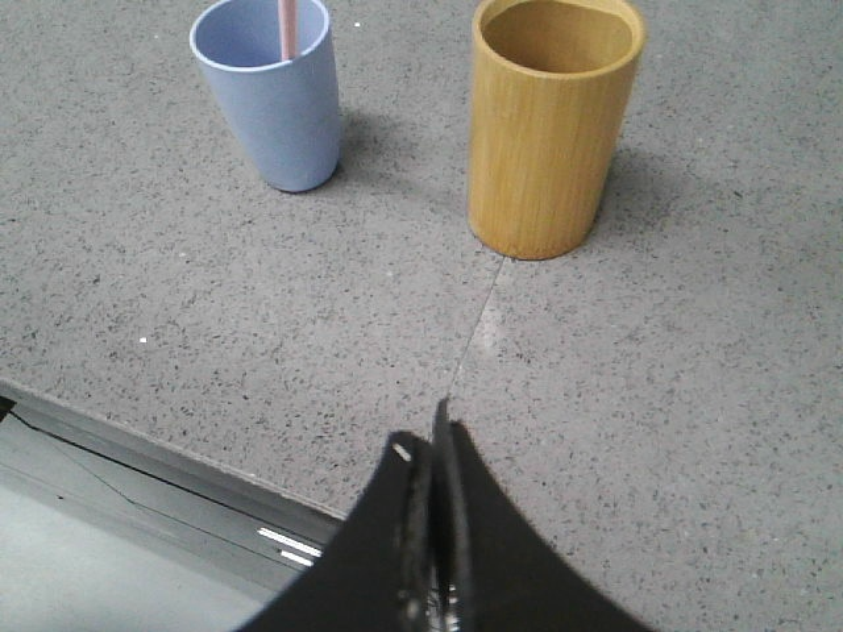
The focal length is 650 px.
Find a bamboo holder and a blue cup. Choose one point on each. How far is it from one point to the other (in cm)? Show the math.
Bamboo holder: pixel (553, 124), depth ≈ 30.9 cm
Blue cup: pixel (269, 91), depth ≈ 35.3 cm
Difference in the image plane ≈ 14.8 cm
Depth difference = 35.3 - 30.9 = 4.4 cm
Straight-line distance = √(difference in the image plane² + depth difference²) = √(14.8² + 4.4²) = 15.4 cm
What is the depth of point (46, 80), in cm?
52.2
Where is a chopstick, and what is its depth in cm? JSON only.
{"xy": [286, 25], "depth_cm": 34.3}
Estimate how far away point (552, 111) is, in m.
0.302
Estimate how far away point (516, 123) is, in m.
0.314
